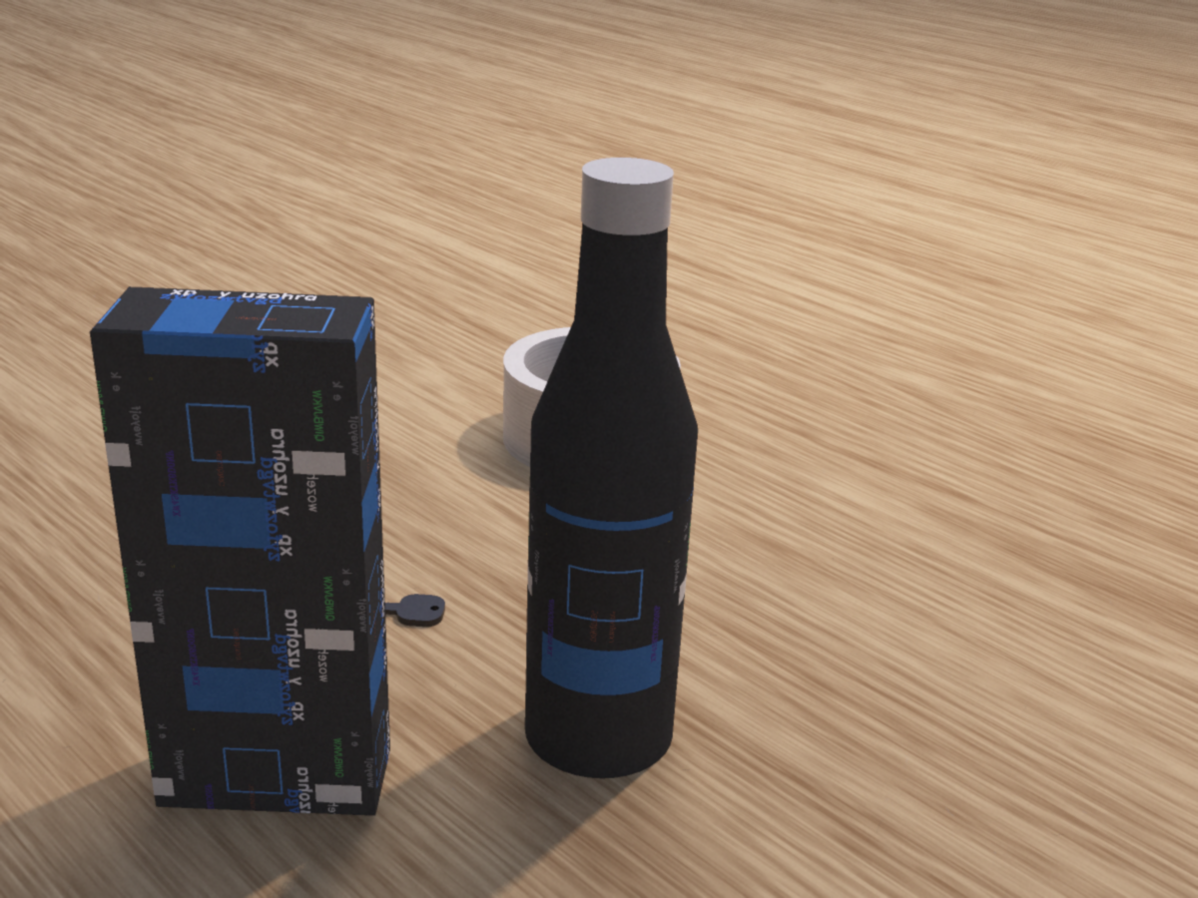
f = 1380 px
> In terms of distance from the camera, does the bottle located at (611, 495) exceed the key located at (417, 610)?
No
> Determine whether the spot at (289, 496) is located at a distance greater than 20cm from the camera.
Yes
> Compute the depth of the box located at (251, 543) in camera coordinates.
Depth: 45.6cm.
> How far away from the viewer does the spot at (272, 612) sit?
46.8cm, roughly.
